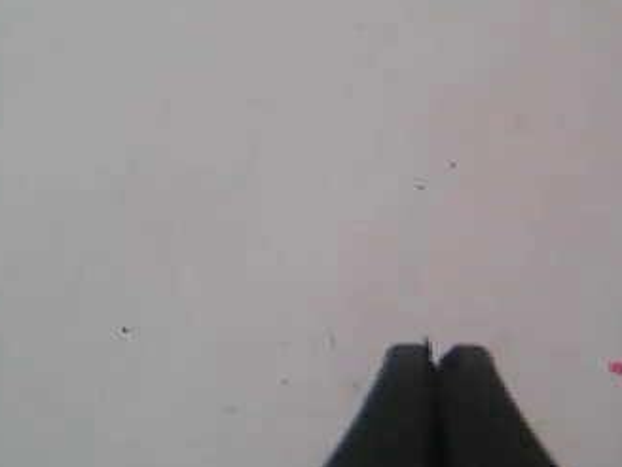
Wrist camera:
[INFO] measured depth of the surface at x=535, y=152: 0.286 metres.
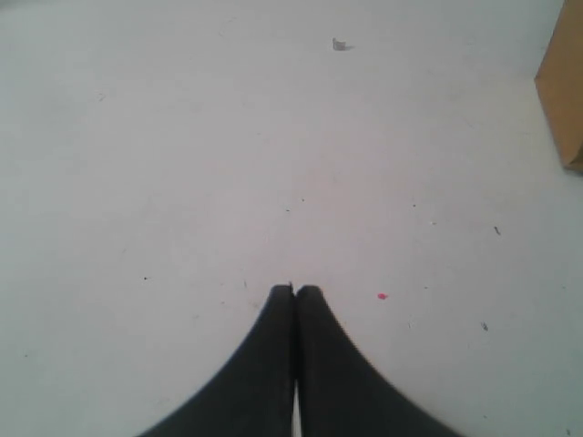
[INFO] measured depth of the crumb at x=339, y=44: 0.426 metres.
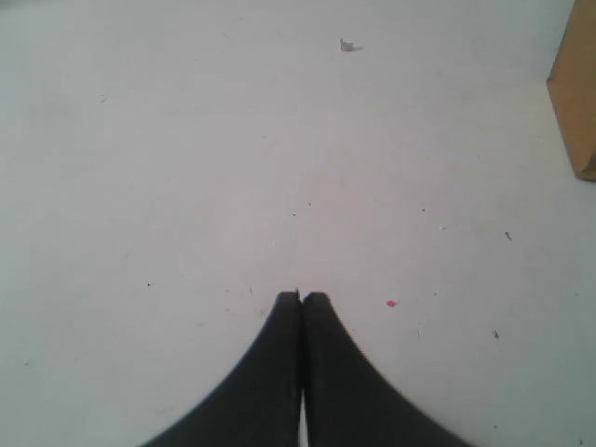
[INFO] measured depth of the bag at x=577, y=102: 0.295 metres.
